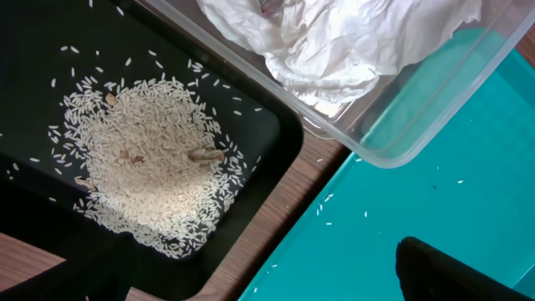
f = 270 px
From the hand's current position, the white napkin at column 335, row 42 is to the right.
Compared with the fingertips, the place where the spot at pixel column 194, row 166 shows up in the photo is higher.
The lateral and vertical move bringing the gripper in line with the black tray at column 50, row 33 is 16.0 centimeters left and 6.3 centimeters up.
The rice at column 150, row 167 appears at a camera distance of 23.1 centimeters.
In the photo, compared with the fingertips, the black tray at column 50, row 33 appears higher.
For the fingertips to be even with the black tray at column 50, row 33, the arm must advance 14.5 centimeters.
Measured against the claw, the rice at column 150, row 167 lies left.
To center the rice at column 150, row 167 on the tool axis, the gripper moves 10.0 centimeters left and 4.2 centimeters down.
